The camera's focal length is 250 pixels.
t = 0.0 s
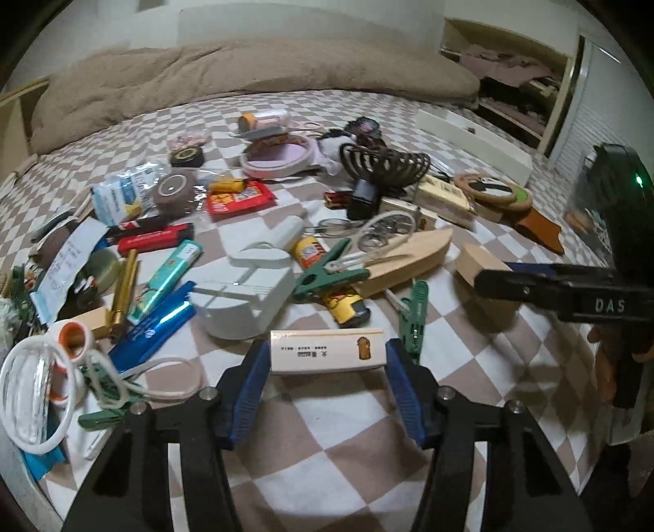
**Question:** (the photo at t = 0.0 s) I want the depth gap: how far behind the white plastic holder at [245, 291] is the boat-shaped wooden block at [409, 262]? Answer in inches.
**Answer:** approx. 1.6 inches

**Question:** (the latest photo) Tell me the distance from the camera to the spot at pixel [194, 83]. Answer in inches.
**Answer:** approx. 19.6 inches

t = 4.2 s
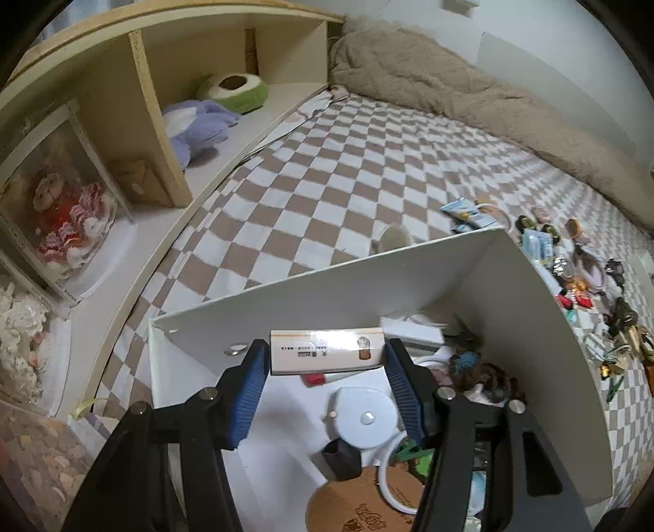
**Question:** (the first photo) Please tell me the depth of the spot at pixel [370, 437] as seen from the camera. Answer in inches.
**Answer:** approx. 4.3 inches

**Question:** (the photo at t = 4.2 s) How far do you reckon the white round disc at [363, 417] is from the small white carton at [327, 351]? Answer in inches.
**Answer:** approx. 4.1 inches

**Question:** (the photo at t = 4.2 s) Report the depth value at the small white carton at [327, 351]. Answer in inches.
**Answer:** approx. 4.3 inches

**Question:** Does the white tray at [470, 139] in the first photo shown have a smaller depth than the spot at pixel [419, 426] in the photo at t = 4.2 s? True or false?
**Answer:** false

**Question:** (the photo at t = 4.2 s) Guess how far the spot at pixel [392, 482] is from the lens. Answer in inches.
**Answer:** approx. 5.6 inches

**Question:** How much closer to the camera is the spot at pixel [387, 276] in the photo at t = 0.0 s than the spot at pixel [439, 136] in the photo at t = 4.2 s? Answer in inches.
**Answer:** 14.3 inches

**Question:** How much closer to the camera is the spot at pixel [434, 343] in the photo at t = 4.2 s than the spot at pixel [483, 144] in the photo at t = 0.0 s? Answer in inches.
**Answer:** 8.4 inches

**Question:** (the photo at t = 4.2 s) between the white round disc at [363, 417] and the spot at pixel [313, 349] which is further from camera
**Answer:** the white round disc at [363, 417]

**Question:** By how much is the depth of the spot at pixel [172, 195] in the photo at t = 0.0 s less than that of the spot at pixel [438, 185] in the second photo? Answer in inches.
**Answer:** 8.1 inches

